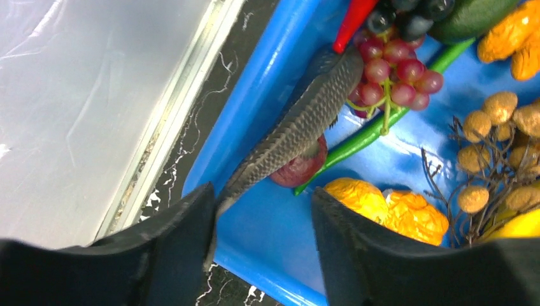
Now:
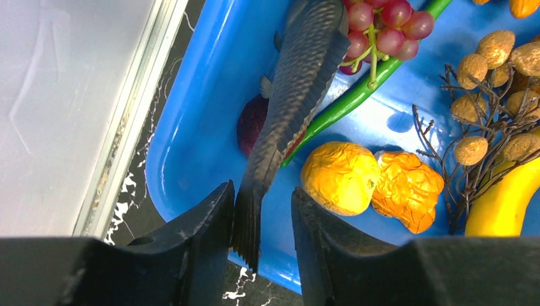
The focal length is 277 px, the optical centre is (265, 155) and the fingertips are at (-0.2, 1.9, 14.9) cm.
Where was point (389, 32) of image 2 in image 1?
[402, 87]
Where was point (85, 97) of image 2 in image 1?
[125, 119]
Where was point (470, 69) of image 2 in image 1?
[474, 125]
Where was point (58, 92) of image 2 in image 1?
[105, 115]
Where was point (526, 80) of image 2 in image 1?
[527, 138]
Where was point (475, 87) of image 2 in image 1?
[479, 141]
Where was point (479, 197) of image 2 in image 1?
[484, 240]
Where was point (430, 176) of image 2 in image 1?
[435, 216]
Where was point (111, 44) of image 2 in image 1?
[152, 75]
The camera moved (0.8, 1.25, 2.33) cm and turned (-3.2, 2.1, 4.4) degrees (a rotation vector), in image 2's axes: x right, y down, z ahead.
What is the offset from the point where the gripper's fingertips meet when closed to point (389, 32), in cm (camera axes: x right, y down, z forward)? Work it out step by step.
Match in image 1: (402, 87)
Lens distortion: small
Corrected for the turn = (402, 87) rotated by (3.2, -2.1, -4.4) degrees = (386, 62)
Shift in y = 62 − 32 = 30 px
Pixels from centre = 62 − 155 = -93 px
Depth = (focal length × move down − pixels from centre × move ahead) / shift = (277 × 1.25 − (-93) × 2.33) / 30 = (346.25 − (-216.69)) / 30 = 562.94 / 30 = 18.8 cm
Right of the camera ≈ 8.6 cm
Down from the camera ≈ -8.5 cm
From the fingertips = (right, down, depth) − fingertips = (8.6, -8.5, 18.8) − (-0.2, 1.9, 14.9) = (8.8, -10.4, 3.9) cm
Between the fingers? no
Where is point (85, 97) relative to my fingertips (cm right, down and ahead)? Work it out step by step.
Match in image 1: (125, 119)
Lens distortion: small, but the shift is too small to rely on once the turn is undone
Depth by eye ≈ 24.6 cm
Right of the camera ≈ -16.3 cm
Down from the camera ≈ -5.3 cm
From the fingertips = (right, down, depth) − fingertips = (-16.3, -5.3, 24.6) − (-0.2, 1.9, 14.9) = (-16.1, -7.2, 9.7) cm
Between the fingers? no
